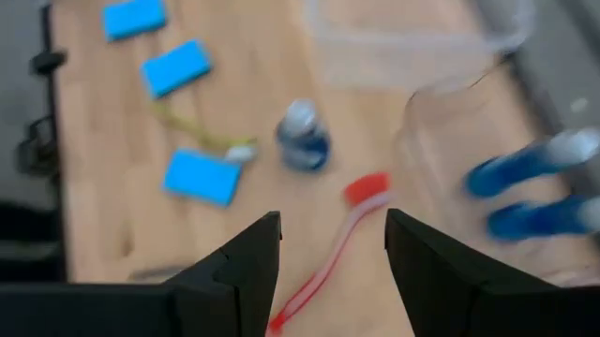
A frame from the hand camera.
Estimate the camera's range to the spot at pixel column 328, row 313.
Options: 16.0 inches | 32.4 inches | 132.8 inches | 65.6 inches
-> 16.0 inches
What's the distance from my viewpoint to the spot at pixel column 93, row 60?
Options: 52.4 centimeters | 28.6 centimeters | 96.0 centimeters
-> 52.4 centimeters
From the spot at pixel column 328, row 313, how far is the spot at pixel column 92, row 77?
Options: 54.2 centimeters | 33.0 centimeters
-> 54.2 centimeters
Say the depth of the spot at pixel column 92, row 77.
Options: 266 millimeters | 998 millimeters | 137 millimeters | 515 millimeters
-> 515 millimeters
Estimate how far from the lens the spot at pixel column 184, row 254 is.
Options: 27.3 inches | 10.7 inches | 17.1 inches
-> 17.1 inches
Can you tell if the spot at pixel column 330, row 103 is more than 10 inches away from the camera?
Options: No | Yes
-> Yes
